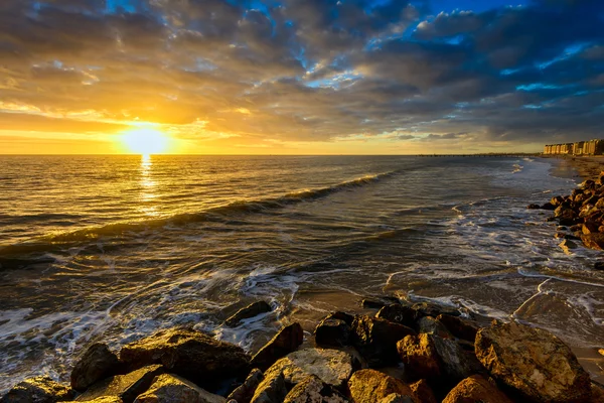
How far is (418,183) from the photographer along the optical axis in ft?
140

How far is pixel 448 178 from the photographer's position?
5075 centimetres

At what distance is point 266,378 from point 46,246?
14.3m

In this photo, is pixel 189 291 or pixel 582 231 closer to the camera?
pixel 189 291

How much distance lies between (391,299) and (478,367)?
3.45m

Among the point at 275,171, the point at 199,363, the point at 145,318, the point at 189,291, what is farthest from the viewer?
the point at 275,171

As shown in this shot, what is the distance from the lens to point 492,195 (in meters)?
29.9

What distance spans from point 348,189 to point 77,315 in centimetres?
3036

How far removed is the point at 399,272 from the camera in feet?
34.6

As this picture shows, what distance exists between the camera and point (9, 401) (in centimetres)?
419

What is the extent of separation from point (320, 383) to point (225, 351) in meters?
2.15

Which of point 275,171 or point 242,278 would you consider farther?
point 275,171

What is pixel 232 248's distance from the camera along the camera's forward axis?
547 inches

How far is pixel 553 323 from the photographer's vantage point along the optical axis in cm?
696

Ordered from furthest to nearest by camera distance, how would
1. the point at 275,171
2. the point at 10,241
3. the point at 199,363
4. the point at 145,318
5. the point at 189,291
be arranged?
the point at 275,171 → the point at 10,241 → the point at 189,291 → the point at 145,318 → the point at 199,363

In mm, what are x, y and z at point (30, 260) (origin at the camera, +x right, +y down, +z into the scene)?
(-10575, 2296, 12320)

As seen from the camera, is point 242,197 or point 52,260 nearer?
point 52,260

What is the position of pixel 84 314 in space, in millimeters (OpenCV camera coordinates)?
(-5473, 2844, 7938)

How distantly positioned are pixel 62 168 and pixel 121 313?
90.0m

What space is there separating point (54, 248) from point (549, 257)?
20.0m

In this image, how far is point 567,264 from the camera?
35.5ft

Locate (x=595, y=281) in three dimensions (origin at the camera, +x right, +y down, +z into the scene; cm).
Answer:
(864, 236, 930)

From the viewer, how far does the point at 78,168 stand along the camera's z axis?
79312 millimetres
